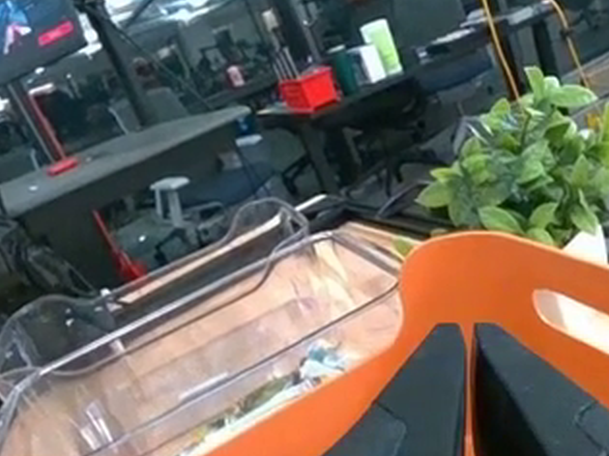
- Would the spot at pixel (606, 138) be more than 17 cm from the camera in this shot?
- yes
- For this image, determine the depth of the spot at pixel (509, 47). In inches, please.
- 97.7 in
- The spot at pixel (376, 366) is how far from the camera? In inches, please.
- 14.1 in
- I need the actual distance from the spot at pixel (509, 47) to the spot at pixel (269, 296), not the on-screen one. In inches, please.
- 85.9 in
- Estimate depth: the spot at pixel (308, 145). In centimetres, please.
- 249.0 cm
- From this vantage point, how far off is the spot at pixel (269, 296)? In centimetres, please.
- 65.6 cm
